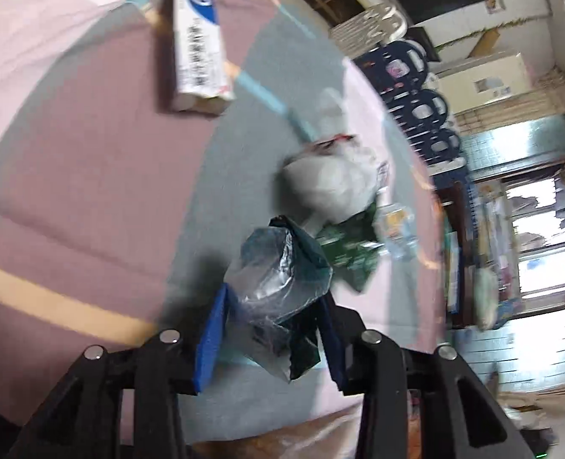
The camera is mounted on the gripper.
Operator: Tell me if the spot at [114, 283] is nearer to the camera than 16 centimetres. Write 1 for yes and 0 for no.
Robot: 1
Operator: What depth does the camera see the spot at [149, 66] at?
Robot: 13.2 centimetres
Operator: Give the depth of the spot at [71, 84] relative to the camera.
Robot: 9.4 centimetres
Operator: ok so the spot at [208, 232] and the spot at [299, 307], which one is further away from the camera in this shot
Robot: The spot at [208, 232]
